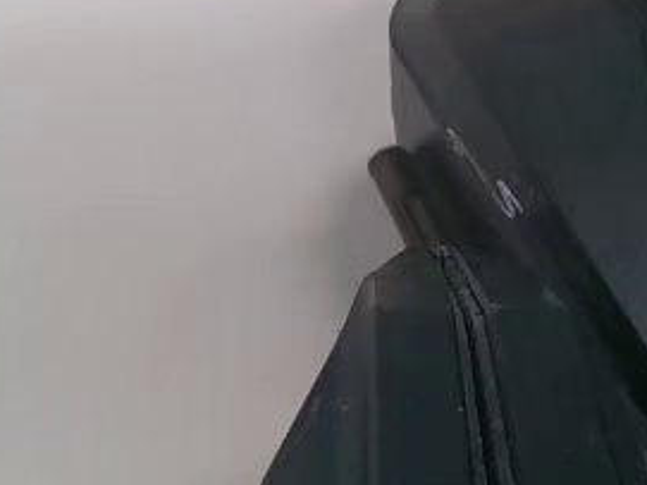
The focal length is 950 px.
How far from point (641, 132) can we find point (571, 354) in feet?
0.110

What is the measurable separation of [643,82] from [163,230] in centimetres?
6.6

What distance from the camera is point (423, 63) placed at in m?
0.108

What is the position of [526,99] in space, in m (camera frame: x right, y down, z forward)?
(0.022, -0.015, 0.099)

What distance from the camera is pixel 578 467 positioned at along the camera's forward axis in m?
0.063

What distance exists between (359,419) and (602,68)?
0.056m

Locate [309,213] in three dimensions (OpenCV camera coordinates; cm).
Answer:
(-0.2, -0.4, 12.9)

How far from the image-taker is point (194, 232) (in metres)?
0.130

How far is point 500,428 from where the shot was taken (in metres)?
0.064

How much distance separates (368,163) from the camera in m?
0.120

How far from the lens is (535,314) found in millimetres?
77

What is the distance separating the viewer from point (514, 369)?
69 millimetres

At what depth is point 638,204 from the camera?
0.295ft

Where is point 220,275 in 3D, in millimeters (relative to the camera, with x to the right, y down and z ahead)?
(-13, 4, 125)

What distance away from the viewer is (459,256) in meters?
0.084

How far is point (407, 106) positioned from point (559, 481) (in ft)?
0.202
